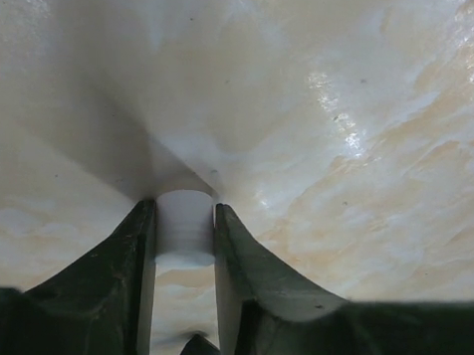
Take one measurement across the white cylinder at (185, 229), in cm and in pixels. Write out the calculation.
Real span ~ 2.5 cm
Edges: (185, 190), (185, 267)
Apparent span = 267 - 190 = 77 px
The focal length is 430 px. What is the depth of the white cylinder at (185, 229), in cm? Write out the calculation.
Distance = focal length * real span / apparent span = 430 * 2.5 / 77 = 14.0 cm
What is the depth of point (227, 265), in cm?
10.7
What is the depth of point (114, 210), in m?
0.148
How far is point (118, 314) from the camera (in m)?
0.076
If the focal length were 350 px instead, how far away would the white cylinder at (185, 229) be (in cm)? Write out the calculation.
Distance = focal length * real span / apparent span = 350 * 2.5 / 77 = 11.4 cm
